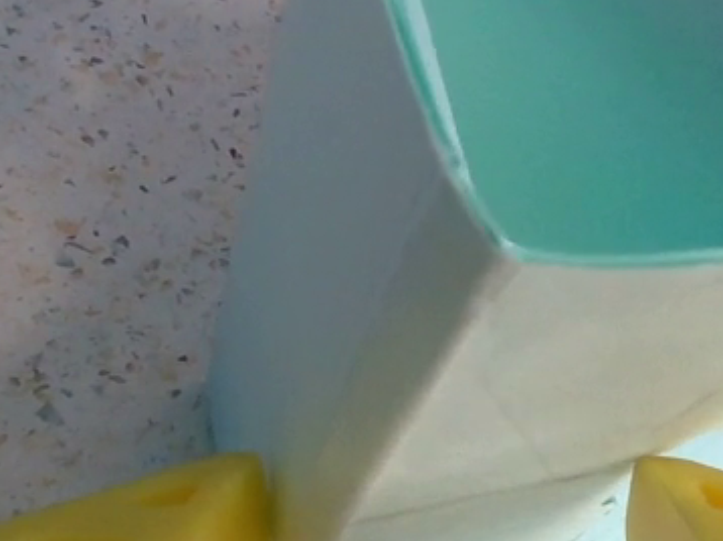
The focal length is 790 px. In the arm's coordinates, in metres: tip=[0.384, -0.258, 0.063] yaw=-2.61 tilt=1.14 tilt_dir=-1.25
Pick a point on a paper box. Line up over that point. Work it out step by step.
Paper box: at (554, 194)
Where the gripper would land: (446, 497)
Error right in the picture: about -0.011 m, ignoring height (the point only appears right of the landing spot because of the viewpoint)
Error up in the picture: about 0.010 m
Picture right, in the arm's axes = (cos(yaw), sin(yaw)) = (cos(-2.61), sin(-2.61)) = (-0.862, -0.507)
Picture up, in the arm's axes = (-sin(yaw), cos(yaw)) = (0.507, -0.862)
Move = error right * picture right + error up * picture up = -0.011 * (-0.862, -0.507) + 0.010 * (0.507, -0.862) = (0.015, -0.003) m
New position = tip + move = (0.384, -0.258) + (0.015, -0.003) = (0.399, -0.261) m
Distance to move = sqrt(0.015^2 + (-0.003)^2) = 0.015 m
Lined up before moving (within 0.02 m)? 0.015 < 0.02, so yes
